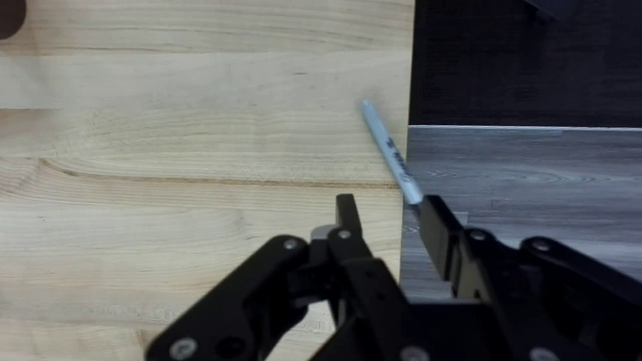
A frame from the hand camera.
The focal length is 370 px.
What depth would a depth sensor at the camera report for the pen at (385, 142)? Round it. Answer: approximately 28 centimeters
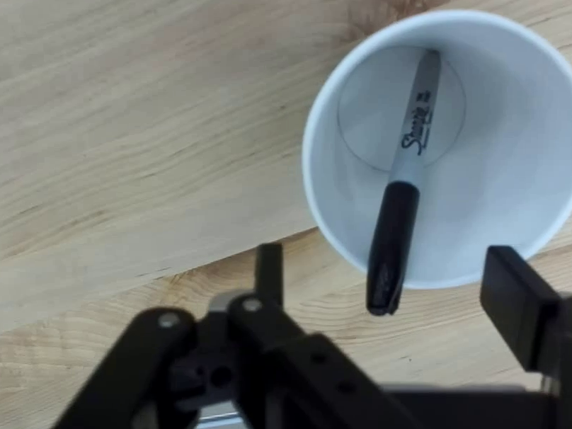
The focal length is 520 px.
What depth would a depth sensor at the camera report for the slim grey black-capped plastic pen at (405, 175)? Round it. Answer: approximately 19 centimeters
